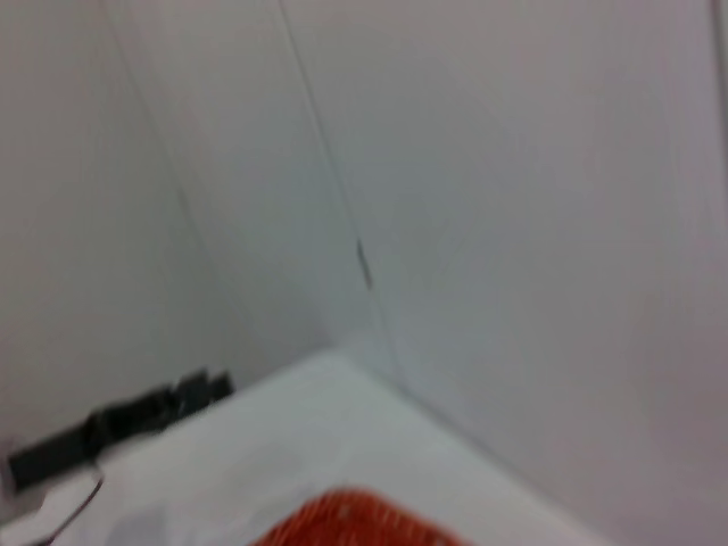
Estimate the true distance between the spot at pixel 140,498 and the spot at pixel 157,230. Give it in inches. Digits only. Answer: 21.6
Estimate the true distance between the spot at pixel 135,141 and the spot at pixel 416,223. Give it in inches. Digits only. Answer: 28.9
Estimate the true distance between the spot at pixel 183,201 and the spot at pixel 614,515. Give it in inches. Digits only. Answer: 35.5
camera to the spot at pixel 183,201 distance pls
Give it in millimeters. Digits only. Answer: 1154
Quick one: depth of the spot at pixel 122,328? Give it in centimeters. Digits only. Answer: 115.9
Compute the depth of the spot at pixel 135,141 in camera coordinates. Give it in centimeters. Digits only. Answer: 109.8
